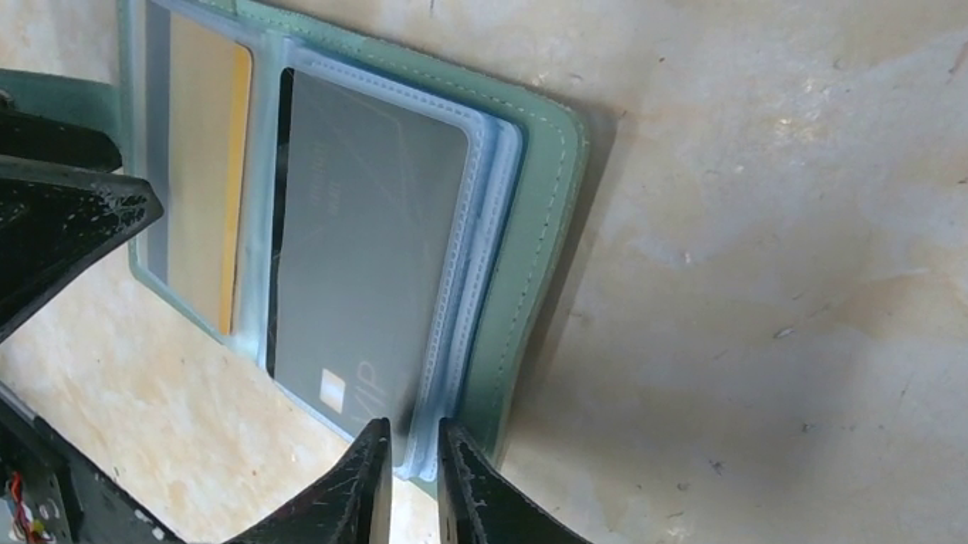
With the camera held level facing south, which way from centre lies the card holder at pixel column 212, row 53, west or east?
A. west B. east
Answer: B
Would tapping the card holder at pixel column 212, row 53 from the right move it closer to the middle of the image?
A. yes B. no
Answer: B
